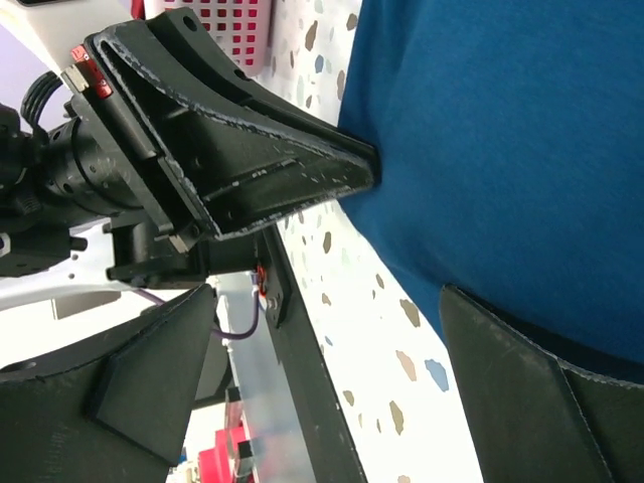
The blue cloth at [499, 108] has a depth from the camera of 11 cm.
To grasp the blue cloth, the jaws have to slide right.
